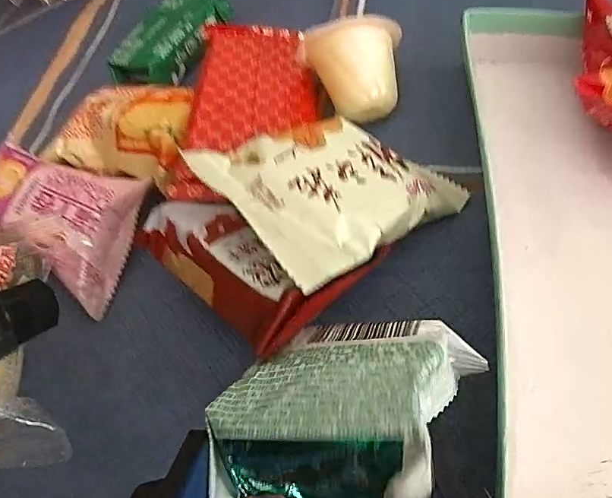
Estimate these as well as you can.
**Question:** Next: the spot at pixel 525,17 or the spot at pixel 389,218, which is closer to the camera?
**Answer:** The spot at pixel 389,218.

**Question:** Tell me the distance between the camera and the spot at pixel 446,141.
**Answer:** 181 millimeters.

**Question:** What's the camera depth reading for the tray at 600,289?
**Answer:** 137 millimeters.

**Question:** I'd like to know the distance between the spot at pixel 389,218 and the tray at 600,289.
**Answer:** 78 millimeters.

